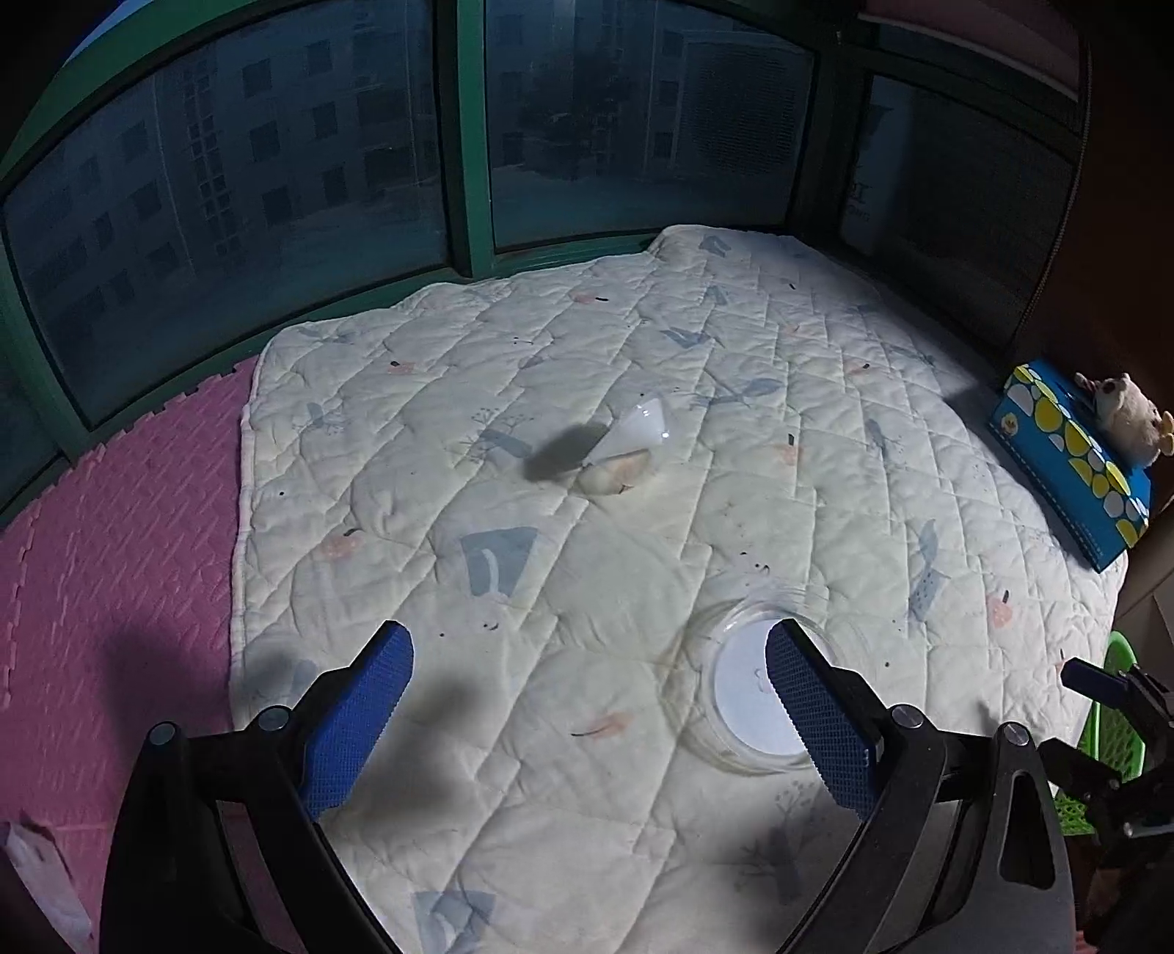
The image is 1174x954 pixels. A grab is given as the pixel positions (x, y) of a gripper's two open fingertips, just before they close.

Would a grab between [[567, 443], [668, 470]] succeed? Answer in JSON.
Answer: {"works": true}

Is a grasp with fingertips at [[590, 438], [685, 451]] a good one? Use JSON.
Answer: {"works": true}

